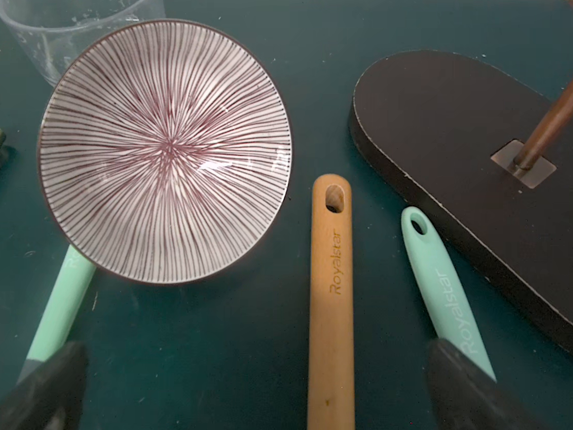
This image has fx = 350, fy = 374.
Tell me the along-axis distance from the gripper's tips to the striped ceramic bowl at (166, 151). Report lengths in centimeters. 9.8
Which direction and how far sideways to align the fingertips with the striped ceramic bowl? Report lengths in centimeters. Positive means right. -4.5
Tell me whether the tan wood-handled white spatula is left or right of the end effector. right
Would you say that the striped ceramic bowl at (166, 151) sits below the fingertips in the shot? no
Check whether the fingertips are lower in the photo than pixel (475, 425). no
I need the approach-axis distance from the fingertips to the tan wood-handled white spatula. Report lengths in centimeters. 5.9
